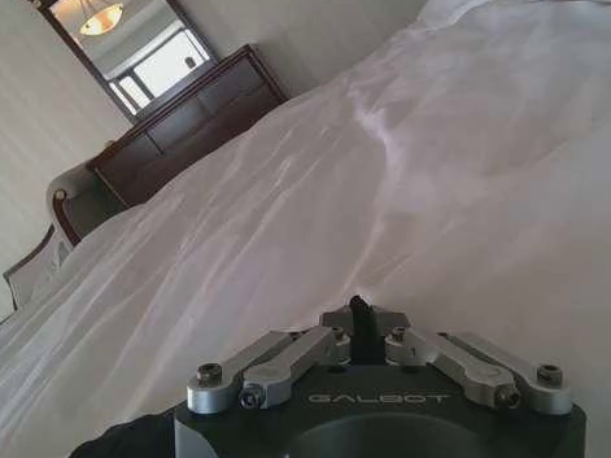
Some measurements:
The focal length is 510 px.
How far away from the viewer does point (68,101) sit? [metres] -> 3.25m
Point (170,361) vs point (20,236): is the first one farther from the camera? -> nope
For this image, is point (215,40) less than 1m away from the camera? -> nope
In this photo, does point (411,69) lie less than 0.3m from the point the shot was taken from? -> nope
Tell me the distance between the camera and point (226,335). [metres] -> 0.35m
